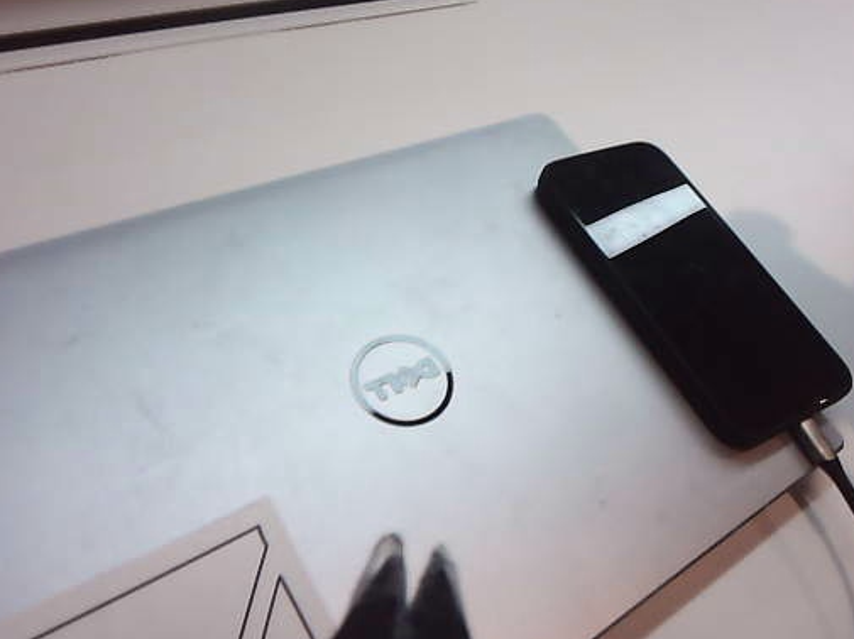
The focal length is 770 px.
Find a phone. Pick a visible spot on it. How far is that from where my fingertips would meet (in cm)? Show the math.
Where the fingertips would meet: pixel (412, 583), depth ≈ 9.5 cm
Phone: pixel (738, 349), depth ≈ 33.8 cm
Ahead = object depth - fingertip depth = 33.8 - 9.5 = 24.3 cm
Right of the fingertips ≈ 11.9 cm
Down from the fingertips ≈ -0.6 cm
Distance = √(ahead² + right² + down²) = √(24.3² + 11.9² + (-0.6)²) = 27.1 cm
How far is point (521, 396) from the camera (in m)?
0.306
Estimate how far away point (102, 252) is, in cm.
29.7
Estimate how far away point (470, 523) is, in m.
0.268
